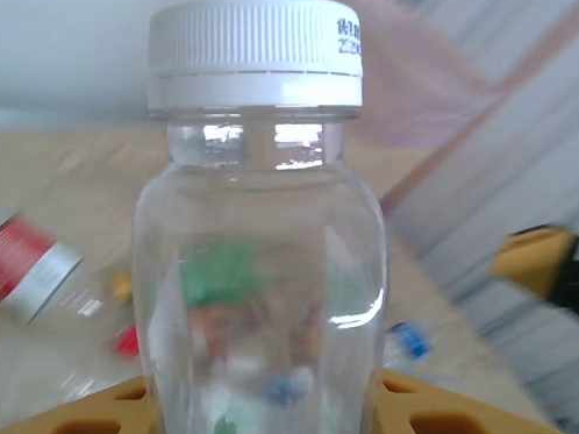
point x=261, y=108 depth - 7.3 centimeters
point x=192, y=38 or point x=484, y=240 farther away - Point x=484, y=240
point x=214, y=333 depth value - 7.0 centimeters
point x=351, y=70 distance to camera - 7.7 centimeters
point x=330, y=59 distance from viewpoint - 7.4 centimeters
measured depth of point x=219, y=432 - 6.9 centimeters
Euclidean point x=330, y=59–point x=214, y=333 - 4.7 centimeters
